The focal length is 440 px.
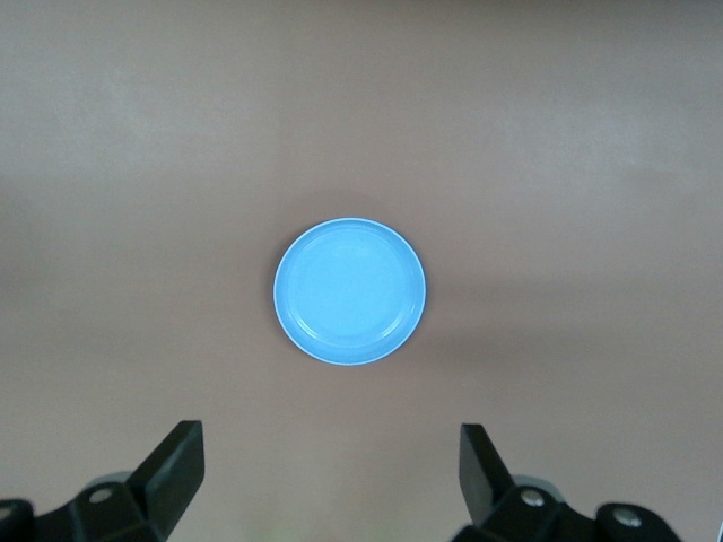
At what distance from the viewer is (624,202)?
1.958ft

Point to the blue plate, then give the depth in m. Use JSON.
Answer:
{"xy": [351, 290], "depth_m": 0.586}

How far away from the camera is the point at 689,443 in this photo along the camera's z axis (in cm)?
67.5

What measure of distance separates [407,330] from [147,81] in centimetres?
44.9

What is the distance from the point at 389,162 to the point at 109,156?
1.140ft

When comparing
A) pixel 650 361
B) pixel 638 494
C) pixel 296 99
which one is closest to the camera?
pixel 296 99

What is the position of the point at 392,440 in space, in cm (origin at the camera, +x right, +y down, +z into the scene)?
(4.1, 24.8, 64.2)

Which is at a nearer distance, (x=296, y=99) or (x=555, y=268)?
(x=296, y=99)

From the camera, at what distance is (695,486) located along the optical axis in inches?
27.18

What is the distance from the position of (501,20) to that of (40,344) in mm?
726

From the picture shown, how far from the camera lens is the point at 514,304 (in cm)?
61.3

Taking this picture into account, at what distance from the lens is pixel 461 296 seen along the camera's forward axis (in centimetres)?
60.5

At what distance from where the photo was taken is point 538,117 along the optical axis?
566 mm

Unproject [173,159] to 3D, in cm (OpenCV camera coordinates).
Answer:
(-23.7, -14.1, 54.1)

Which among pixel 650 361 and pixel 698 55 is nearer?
pixel 698 55

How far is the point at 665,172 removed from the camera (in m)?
0.593

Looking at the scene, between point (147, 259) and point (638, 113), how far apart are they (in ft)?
2.211

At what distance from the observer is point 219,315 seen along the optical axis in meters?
0.584
